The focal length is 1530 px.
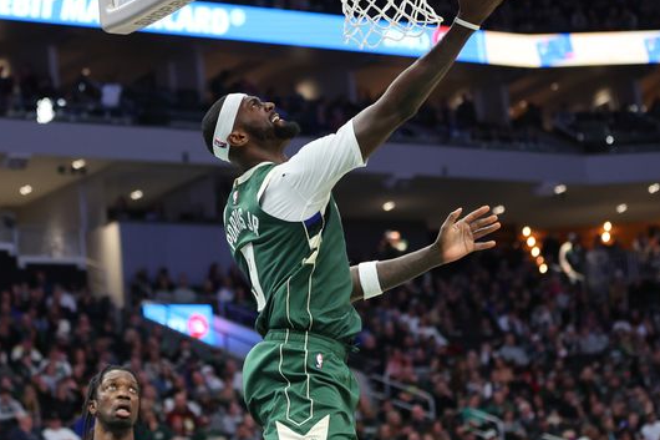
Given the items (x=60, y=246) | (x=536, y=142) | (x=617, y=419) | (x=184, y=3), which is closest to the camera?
(x=184, y=3)

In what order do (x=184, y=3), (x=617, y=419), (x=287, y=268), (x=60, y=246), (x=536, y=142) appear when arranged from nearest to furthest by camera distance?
(x=287, y=268) → (x=184, y=3) → (x=617, y=419) → (x=60, y=246) → (x=536, y=142)

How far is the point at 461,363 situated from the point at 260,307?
1697 cm

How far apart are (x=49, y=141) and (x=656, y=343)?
1052 cm

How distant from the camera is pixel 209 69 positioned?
30.7 metres

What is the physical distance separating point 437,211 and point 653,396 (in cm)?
1070

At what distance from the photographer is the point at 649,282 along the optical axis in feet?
95.1

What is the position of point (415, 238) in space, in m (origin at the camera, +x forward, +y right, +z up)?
(32.77, 1.82, -0.40)

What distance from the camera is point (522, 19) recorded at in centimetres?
3110

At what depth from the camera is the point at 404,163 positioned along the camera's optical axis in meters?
28.2

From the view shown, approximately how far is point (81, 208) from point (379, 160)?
541cm

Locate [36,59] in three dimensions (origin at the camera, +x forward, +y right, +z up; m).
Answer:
(27.43, -5.26, 2.88)

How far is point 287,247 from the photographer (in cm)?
483

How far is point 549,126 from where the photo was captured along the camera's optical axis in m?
32.2

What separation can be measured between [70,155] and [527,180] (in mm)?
9344

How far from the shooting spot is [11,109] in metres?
24.4

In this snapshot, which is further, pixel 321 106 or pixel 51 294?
pixel 321 106

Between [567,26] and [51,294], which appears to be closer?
[51,294]

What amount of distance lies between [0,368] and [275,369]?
508 inches

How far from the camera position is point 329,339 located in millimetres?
4850

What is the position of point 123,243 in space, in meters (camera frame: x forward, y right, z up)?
(25.95, -3.49, -0.40)

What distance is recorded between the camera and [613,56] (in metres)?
31.5

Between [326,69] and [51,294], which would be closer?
[51,294]
